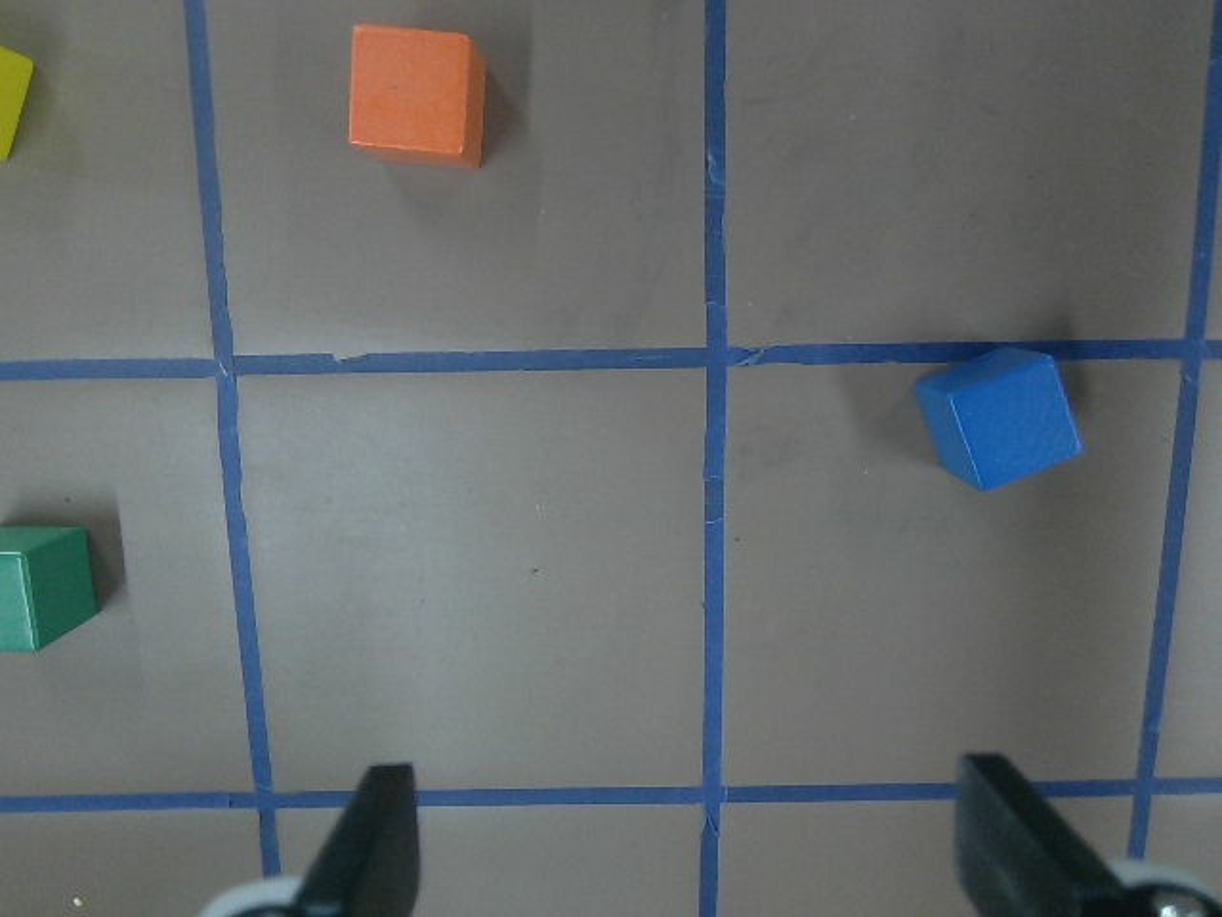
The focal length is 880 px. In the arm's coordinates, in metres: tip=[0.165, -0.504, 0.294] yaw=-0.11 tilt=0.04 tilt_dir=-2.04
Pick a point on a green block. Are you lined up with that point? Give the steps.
Green block: pixel (48, 600)
Where the gripper would land: (647, 499)
Error right in the image ≈ -0.291 m
Error up in the image ≈ -0.038 m
Image right, in the arm's axes = (cos(yaw), sin(yaw)) = (cos(-0.11), sin(-0.11)) = (0.994, -0.110)
Image up, in the arm's axes = (-sin(yaw), cos(yaw)) = (0.110, 0.994)
Move = error right * image right + error up * image up = -0.291 * (0.994, -0.110) + (-0.038) * (0.110, 0.994) = (-0.293, -0.006) m
Target = tip + move = (0.165, -0.504) + (-0.293, -0.006) = (-0.128, -0.510) m
Length of the move = sqrt((-0.293)^2 + (-0.006)^2) = 0.293 m
Lined up (within 0.02 m)? 0.293 >= 0.02, so no
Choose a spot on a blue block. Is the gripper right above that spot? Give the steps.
Blue block: pixel (999, 419)
Where the gripper would land: (647, 499)
Error right in the image ≈ 0.156 m
Error up in the image ≈ 0.042 m
Image right, in the arm's axes = (cos(yaw), sin(yaw)) = (cos(-0.11), sin(-0.11)) = (0.994, -0.110)
Image up, in the arm's axes = (-sin(yaw), cos(yaw)) = (0.110, 0.994)
Move = error right * image right + error up * image up = 0.156 * (0.994, -0.110) + 0.042 * (0.110, 0.994) = (0.160, 0.025) m
Target = tip + move = (0.165, -0.504) + (0.160, 0.025) = (0.325, -0.479) m
Length of the move = sqrt(0.160^2 + 0.025^2) = 0.162 m
Lined up (within 0.02 m)? 0.162 >= 0.02, so no
